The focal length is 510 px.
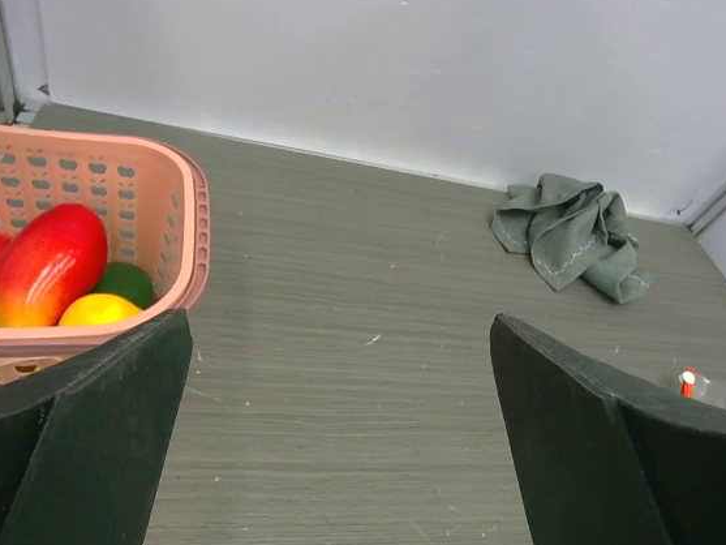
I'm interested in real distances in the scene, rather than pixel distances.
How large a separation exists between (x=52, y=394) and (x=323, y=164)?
69.3 centimetres

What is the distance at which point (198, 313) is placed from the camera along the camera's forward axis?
0.52 m

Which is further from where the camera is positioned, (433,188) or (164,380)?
(433,188)

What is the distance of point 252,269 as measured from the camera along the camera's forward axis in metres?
0.58

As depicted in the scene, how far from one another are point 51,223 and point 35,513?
14.87 inches

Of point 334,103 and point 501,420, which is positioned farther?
point 334,103

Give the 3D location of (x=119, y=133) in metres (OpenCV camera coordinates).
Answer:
(-0.327, -0.187, 0.669)

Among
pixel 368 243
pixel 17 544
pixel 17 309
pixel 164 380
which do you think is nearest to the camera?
pixel 17 544

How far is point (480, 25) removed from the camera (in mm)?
681

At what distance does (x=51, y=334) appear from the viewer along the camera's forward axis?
275 millimetres

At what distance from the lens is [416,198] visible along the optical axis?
0.77 meters

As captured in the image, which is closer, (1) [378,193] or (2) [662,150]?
(1) [378,193]

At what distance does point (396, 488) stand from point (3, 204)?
41.7 centimetres

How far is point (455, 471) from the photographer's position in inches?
19.24

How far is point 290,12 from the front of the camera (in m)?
0.64

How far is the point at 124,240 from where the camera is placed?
463mm

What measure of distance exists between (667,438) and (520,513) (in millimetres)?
470

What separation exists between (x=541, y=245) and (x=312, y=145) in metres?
0.38

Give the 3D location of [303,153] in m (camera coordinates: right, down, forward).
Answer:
(-0.090, -0.178, 0.757)

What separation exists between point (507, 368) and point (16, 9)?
732 mm

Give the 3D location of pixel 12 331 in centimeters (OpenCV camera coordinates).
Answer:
(-19.2, 3.3, 27.2)

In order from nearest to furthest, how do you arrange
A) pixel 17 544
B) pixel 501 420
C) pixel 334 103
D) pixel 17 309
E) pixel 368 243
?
pixel 17 544 < pixel 17 309 < pixel 501 420 < pixel 368 243 < pixel 334 103

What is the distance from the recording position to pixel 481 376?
0.58 metres
